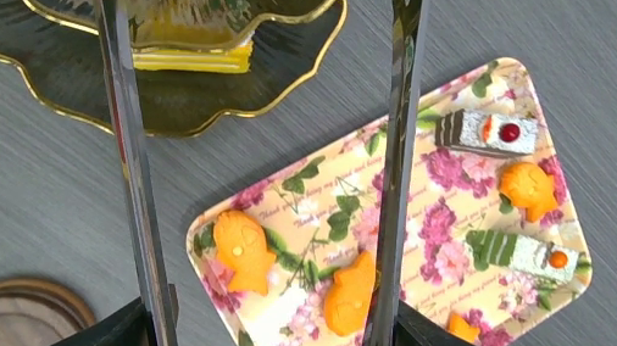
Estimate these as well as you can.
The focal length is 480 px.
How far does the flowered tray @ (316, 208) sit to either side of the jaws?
1.1 inches to the right
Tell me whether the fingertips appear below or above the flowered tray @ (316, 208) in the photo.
below
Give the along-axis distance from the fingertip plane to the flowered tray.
6.3 inches
